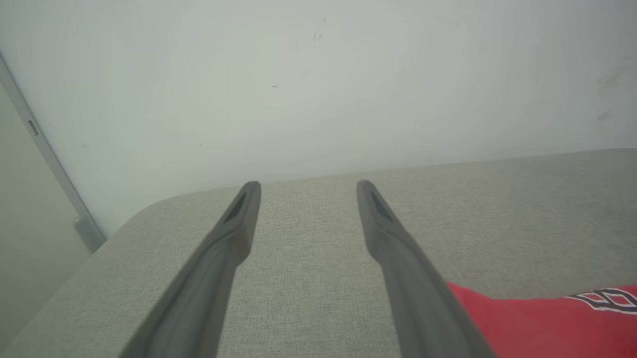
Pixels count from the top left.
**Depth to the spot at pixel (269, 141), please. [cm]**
61.1 cm

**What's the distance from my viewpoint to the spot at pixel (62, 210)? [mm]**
627 mm

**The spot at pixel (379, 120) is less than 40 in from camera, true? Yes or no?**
yes

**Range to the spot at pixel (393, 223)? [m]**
0.078 m

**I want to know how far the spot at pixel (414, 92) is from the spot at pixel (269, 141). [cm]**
36.5 cm

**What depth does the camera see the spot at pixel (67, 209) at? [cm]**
64.0 cm

